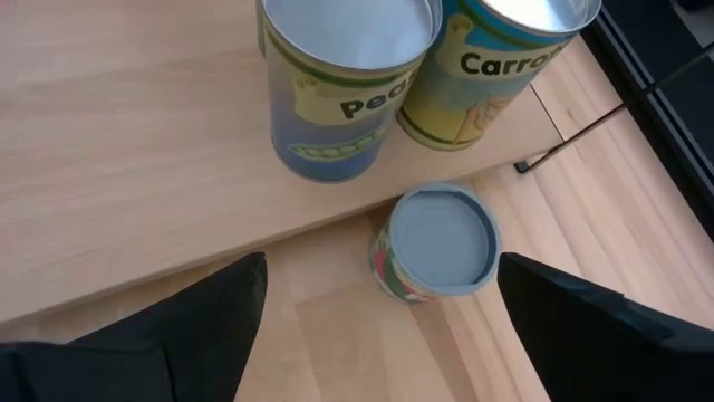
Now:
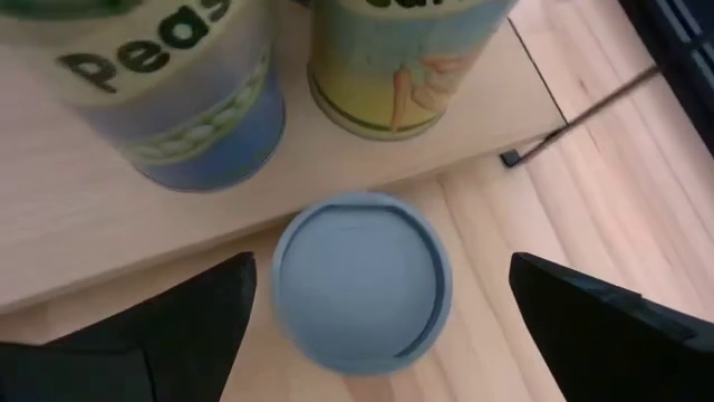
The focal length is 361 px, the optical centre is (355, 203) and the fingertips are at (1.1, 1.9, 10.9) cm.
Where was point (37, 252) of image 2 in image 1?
[226, 222]
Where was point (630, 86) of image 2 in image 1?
[605, 117]
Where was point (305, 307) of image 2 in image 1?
[411, 254]
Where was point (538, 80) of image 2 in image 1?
[543, 111]
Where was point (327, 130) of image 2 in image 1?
[409, 143]
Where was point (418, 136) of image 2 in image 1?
[467, 148]
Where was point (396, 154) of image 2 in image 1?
[453, 159]
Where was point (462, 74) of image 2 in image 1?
[504, 108]
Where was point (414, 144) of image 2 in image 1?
[464, 153]
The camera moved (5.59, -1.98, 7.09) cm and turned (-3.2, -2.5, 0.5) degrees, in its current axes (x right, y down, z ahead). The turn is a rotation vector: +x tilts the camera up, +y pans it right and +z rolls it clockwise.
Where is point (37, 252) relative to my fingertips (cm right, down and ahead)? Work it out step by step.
Same point in image 1: (226, 222)
Lens distortion: small
Corrected for the turn = (226, 222) rotated by (3.2, 2.5, -0.5) degrees = (244, 203)
Shift in x = 244 - 37 = 207 px
Pixels from centre = 244 - 355 = -111 px
Depth = (focal length * move right - pixels from centre * move ahead) / shift = (361 * 5.59 - (-111) * 7.09) / 207 = (2017.99 - (-786.99)) / 207 = 2804.98 / 207 = 13.6 cm
Right of the camera = (x - centre x) * depth / focal length = (37 - 355) * 13.6 / 361 = -12.0 cm
Down from the camera = (y - centre y) * depth / focal length = (252 - 203) * 13.6 / 361 = 1.8 cm
From the fingertips = (right, down, depth) - fingertips = (-12.0, 1.8, 13.6) - (1.1, 1.9, 10.9) = (-13.1, -0.1, 2.7) cm
Would closing now pinch that exact spot? no
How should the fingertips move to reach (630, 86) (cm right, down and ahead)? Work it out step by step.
Same point in image 1: (605, 117)
Lens distortion: small
Corrected for the turn = (605, 117) rotated by (3.2, 2.5, -0.5) degrees = (632, 90)
Shift in y = 90 - 86 = 4 px, too small to triangulate
Estimated depth ≈ 13.9 cm
Right of the camera ≈ 10.8 cm
Down from the camera ≈ -4.6 cm
From the fingertips = (right, down, depth) - fingertips = (10.8, -4.6, 13.9) - (1.1, 1.9, 10.9) = (9.7, -6.5, 3.0) cm
Would closing now pinch that exact spot? no
